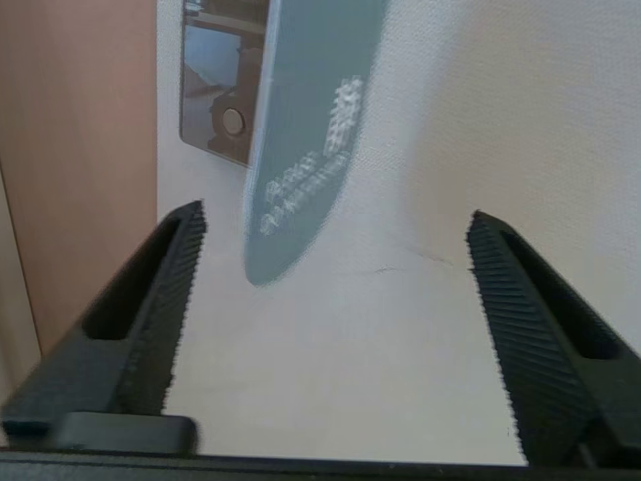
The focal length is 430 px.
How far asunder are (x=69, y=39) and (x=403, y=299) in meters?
0.345

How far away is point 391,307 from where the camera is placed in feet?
0.712

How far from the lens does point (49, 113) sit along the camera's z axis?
15.74 inches

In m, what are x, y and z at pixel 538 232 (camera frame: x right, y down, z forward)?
(0.083, -0.003, 0.169)

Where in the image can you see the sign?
[302, 133]

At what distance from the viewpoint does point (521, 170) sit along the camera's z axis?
0.534ft

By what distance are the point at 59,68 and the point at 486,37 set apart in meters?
0.369

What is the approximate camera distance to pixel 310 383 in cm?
27.1

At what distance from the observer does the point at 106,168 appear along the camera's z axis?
0.387 meters

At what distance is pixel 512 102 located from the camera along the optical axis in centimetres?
15.5

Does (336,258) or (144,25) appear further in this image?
(144,25)

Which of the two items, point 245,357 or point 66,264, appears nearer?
point 245,357

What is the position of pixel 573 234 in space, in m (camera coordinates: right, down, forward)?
(0.093, -0.002, 0.164)

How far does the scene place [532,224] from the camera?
16.9 cm

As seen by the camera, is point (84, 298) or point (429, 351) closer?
point (429, 351)

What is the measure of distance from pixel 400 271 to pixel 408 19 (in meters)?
0.106

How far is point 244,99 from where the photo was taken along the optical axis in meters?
0.189

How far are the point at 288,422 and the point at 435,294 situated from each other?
6.29 inches
